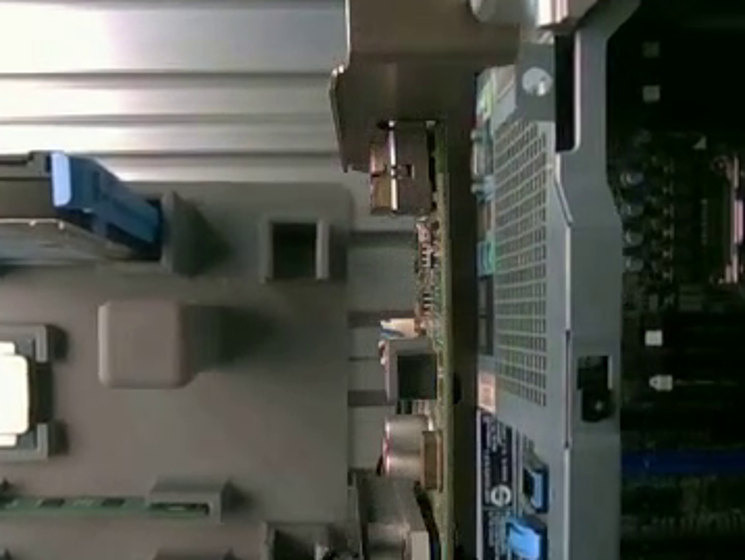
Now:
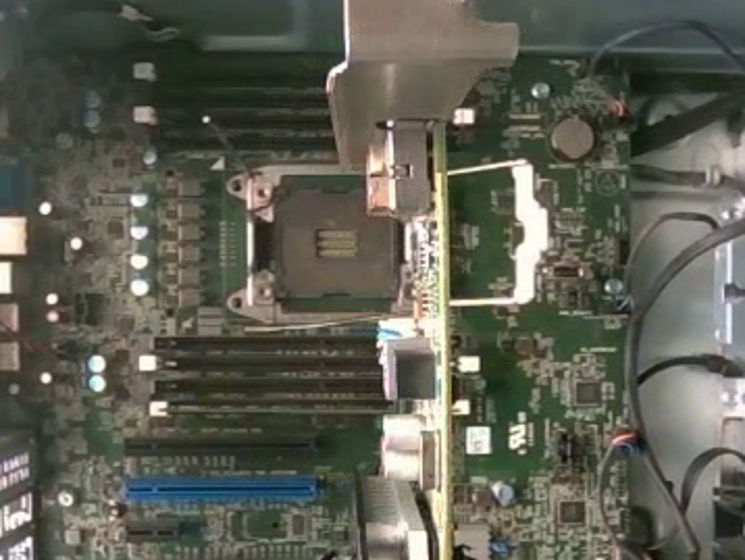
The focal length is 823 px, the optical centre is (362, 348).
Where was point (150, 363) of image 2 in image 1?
[658, 338]
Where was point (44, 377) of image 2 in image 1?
hidden
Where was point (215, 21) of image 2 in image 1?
[734, 1]
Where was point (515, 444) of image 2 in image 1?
out of view
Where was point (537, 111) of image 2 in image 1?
out of view
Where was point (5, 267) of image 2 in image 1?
hidden
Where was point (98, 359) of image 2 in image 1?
hidden
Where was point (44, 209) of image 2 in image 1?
hidden
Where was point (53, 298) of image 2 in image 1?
hidden
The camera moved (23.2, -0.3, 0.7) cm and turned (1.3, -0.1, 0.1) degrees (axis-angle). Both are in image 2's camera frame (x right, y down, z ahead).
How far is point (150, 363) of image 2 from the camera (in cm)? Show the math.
In image 1: (658, 338)
Lens distortion: small
With the camera's turn undone = (658, 338) rotated by (-1.3, 0.1, -0.1) degrees = (660, 356)
Parallax in x = 660 - 150 = 510 px
Pixels from centre = 660 - 362 = 298 px
Depth = (focal length * move right - pixels from centre * move ahead) / parallax = (823 * 23.2 - 298 * 0.7) / 510 = (19093.6 - 208.6) / 510 = 18885 / 510 = 37.0 cm
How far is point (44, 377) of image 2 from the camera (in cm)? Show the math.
In image 1: hidden, so can't triangulate
Estimated depth: about 37.7 cm
